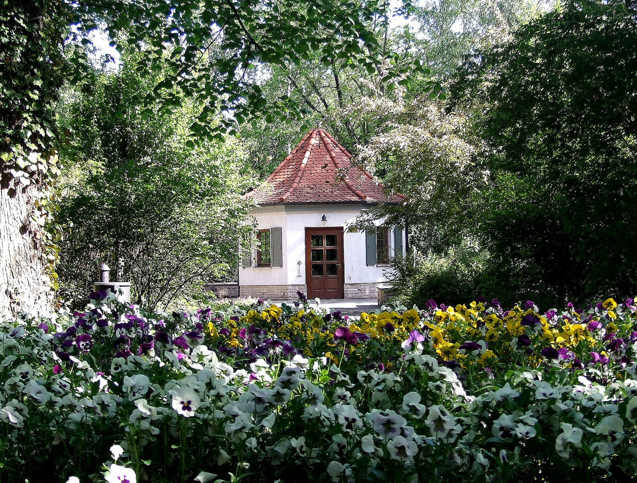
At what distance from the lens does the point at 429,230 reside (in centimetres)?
1770

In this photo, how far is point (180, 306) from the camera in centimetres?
1366

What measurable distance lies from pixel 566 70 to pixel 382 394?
6.70 metres

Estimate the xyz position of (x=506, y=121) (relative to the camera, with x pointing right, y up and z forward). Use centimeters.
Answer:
(234, 149, 876)

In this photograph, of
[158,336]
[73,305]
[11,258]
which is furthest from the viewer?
[73,305]

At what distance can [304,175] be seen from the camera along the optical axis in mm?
23686

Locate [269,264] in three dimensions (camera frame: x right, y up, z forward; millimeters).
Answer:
(-1629, -769, 23503)

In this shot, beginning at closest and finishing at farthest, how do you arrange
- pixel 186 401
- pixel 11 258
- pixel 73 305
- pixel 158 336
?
pixel 186 401
pixel 158 336
pixel 11 258
pixel 73 305

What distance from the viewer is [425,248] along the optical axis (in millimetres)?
19385

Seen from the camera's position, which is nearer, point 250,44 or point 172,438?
point 172,438

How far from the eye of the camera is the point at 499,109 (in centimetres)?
884

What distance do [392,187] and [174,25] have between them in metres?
8.32

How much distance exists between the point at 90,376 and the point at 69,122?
419 inches

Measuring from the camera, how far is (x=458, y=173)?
1453 cm

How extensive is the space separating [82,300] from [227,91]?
6675 mm

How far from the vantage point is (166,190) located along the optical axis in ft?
45.9

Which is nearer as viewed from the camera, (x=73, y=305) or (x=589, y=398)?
(x=589, y=398)

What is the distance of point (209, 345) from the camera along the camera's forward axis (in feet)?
15.8

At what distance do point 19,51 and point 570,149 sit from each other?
6.03 m

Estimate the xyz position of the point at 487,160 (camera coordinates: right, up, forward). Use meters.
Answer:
(2.35, 1.13, 9.80)

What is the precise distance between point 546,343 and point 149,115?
8786 millimetres

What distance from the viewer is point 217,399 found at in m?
2.65
